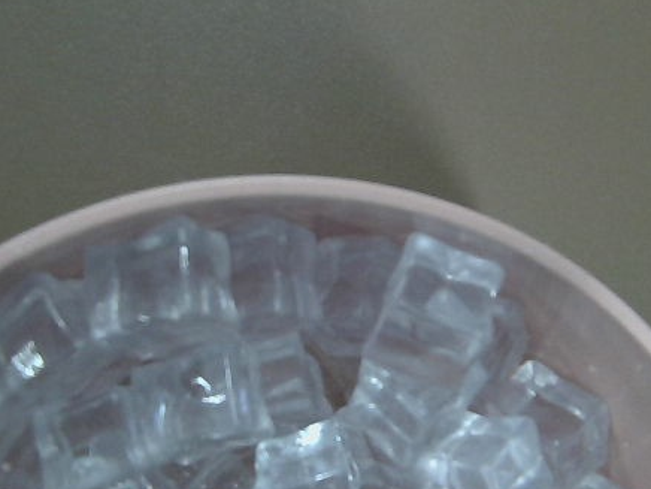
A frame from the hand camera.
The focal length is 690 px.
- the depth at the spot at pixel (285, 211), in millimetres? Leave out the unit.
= 144
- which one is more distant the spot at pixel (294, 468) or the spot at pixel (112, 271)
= spot at pixel (294, 468)
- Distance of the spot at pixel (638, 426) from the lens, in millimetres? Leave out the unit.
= 152
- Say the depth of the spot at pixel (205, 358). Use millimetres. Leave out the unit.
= 154
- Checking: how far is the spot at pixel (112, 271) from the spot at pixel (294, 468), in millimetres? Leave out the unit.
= 65
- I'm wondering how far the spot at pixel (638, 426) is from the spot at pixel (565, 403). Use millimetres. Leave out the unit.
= 17
